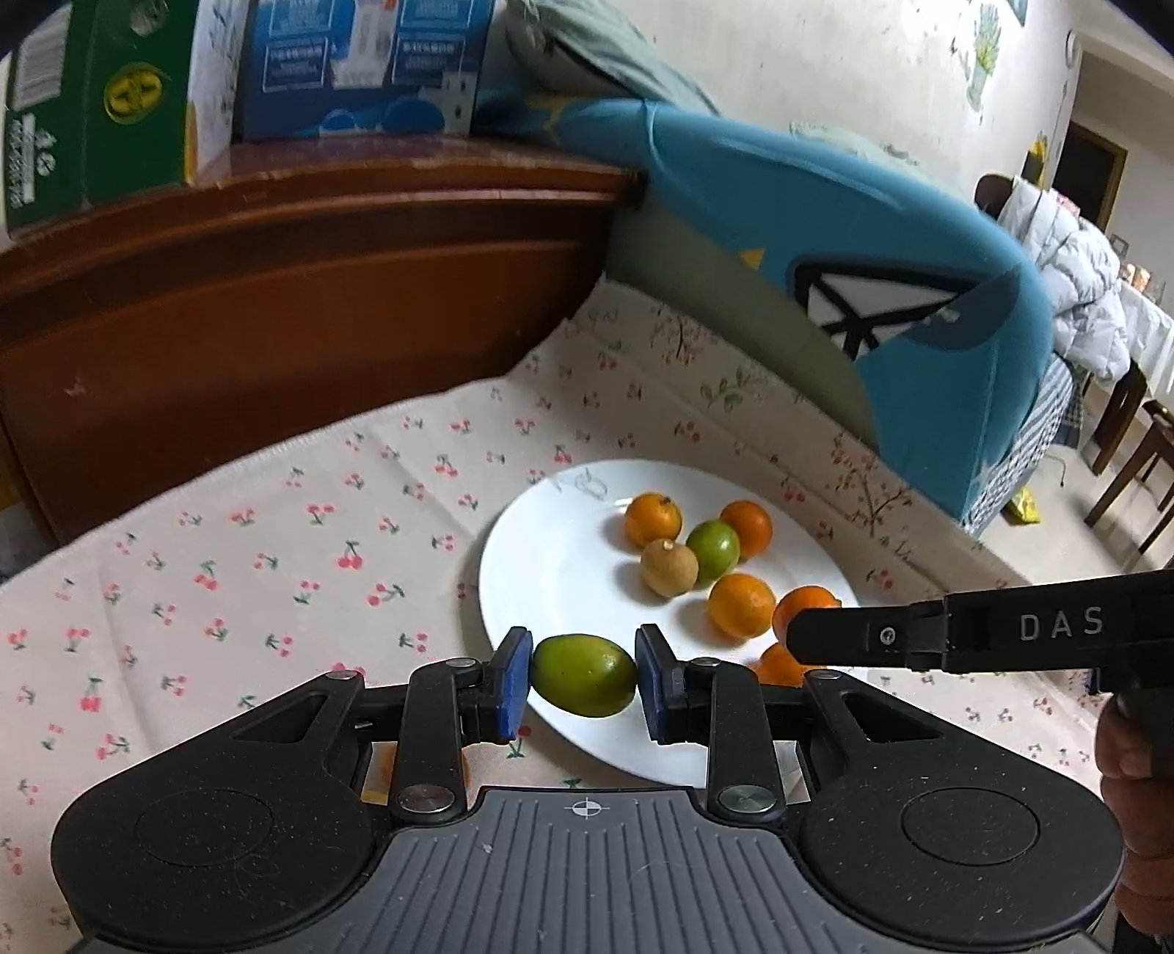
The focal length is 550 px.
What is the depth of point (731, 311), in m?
0.338
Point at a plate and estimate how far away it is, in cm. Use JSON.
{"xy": [560, 568], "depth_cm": 27.7}
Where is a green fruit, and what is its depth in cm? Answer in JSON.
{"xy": [580, 674], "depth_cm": 13.4}
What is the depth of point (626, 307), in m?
0.383
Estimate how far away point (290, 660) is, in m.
0.208
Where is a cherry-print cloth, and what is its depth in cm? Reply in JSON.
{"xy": [315, 555], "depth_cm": 25.1}
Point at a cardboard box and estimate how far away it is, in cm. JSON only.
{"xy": [328, 67], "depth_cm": 34.4}
